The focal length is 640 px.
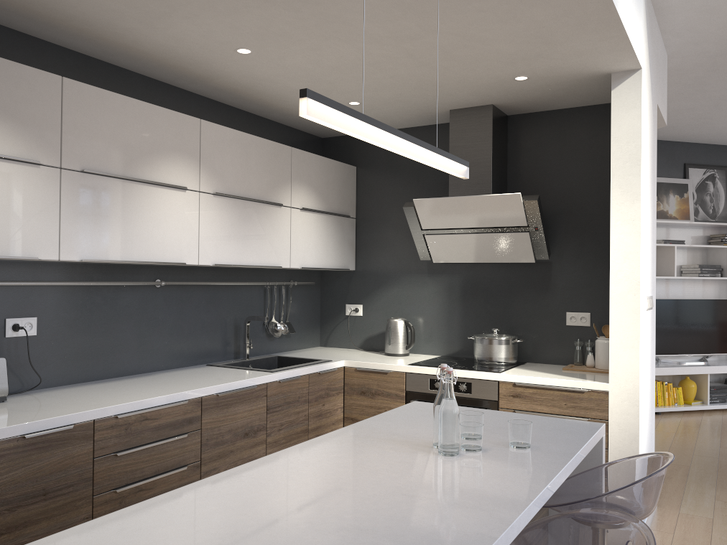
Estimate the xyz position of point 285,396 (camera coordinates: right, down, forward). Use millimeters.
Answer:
(-448, 709, 3655)

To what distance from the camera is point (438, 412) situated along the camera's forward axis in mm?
1971

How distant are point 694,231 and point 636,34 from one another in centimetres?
490

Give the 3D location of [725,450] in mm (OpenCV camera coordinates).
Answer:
(3002, 1476, 5284)

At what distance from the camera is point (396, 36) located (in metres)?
2.92

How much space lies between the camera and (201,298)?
154 inches

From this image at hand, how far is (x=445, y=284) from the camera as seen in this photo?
14.8 ft

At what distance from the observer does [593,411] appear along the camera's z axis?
341 centimetres

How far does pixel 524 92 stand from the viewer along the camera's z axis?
3.77 meters

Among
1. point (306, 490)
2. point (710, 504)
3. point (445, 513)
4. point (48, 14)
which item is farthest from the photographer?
point (710, 504)

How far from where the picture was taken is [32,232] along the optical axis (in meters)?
2.63

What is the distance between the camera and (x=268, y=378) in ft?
11.5

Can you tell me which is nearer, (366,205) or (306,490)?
(306,490)

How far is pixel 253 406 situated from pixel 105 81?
187 centimetres

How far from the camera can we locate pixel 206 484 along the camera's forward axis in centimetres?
165

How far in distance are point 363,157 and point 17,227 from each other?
276cm

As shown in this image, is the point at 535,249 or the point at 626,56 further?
the point at 535,249

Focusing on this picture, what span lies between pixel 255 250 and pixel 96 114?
126 cm

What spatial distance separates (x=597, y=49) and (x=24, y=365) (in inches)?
121

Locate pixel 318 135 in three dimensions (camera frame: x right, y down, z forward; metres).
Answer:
(-0.35, -1.07, 4.95)

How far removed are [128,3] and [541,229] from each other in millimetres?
2585

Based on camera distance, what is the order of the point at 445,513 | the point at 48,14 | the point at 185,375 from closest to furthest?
the point at 445,513
the point at 48,14
the point at 185,375

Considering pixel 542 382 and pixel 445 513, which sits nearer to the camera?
pixel 445 513
